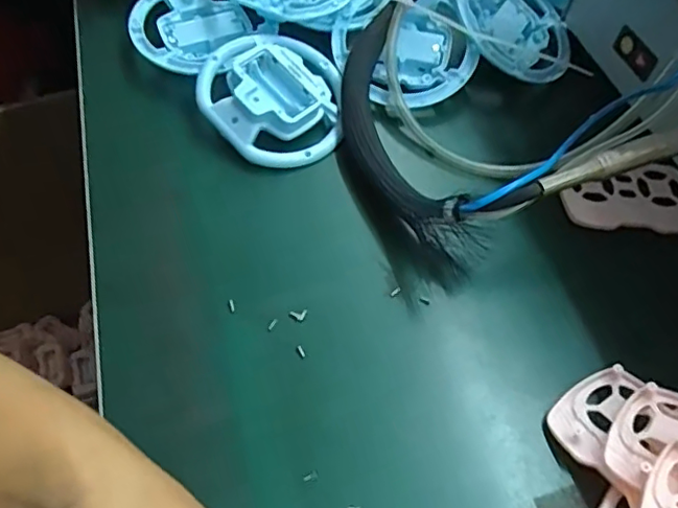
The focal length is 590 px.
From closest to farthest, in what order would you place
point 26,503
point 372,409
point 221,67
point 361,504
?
point 26,503, point 361,504, point 372,409, point 221,67

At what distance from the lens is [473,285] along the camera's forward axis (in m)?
0.354

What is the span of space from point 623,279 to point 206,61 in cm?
30.8

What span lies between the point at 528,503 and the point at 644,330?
121 millimetres

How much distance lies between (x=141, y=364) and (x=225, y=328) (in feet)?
0.158

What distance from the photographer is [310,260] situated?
0.357 metres

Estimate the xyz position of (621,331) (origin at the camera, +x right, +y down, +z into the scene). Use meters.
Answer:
(0.162, 0.045, 0.343)

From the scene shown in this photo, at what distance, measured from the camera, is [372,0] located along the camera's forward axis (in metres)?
0.455

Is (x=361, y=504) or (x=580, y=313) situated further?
(x=580, y=313)

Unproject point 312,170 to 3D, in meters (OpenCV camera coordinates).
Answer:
(-0.018, -0.056, 0.399)

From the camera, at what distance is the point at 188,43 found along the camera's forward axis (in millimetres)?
450

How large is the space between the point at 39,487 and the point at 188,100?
0.297m

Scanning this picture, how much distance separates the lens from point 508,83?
1.484ft

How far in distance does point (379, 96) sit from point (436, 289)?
159mm

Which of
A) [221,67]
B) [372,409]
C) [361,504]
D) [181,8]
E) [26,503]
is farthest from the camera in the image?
[181,8]

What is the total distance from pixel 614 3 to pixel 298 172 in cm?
25.9

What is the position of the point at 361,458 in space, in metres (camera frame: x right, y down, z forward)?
(0.012, 0.104, 0.300)

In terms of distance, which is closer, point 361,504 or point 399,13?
point 361,504

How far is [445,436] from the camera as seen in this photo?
31.0 centimetres

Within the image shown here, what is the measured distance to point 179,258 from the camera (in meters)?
0.357

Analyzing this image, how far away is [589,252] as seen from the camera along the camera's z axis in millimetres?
366

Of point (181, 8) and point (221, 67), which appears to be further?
point (181, 8)

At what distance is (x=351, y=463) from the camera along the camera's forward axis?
0.298 metres
